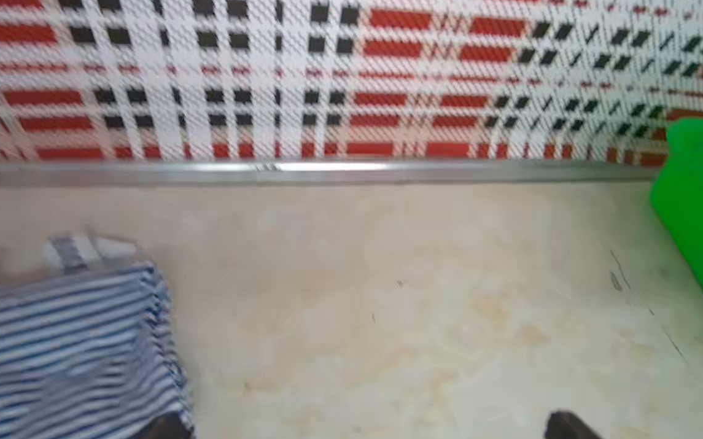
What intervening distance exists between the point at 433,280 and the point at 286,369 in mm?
178

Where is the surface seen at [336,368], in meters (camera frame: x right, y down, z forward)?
(-0.013, 0.127, 0.385)

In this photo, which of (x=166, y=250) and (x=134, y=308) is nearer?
(x=134, y=308)

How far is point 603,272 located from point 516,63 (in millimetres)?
260

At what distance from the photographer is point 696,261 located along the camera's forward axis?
0.497m

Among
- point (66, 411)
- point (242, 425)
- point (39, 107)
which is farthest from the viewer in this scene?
point (39, 107)

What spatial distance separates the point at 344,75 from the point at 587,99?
13.72 inches

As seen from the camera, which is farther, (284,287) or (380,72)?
(380,72)

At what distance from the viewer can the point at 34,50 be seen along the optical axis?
39.2cm

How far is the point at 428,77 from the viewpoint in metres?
0.502

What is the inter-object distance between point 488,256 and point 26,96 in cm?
52.1

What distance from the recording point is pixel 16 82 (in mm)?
413

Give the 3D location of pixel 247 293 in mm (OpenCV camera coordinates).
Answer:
(-102, 67, 414)

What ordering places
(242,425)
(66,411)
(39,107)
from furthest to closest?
(39,107) > (242,425) > (66,411)

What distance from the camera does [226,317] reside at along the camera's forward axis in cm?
39.7

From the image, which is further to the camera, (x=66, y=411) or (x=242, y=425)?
(x=242, y=425)

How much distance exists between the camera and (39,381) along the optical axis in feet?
1.040

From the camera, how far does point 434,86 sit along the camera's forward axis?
515 millimetres

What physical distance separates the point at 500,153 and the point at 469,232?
0.179 metres

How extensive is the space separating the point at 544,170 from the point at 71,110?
610 mm

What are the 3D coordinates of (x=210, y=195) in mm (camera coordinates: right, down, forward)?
(-160, -26, 475)

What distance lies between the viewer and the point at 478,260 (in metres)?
0.477

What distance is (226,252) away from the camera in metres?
0.436
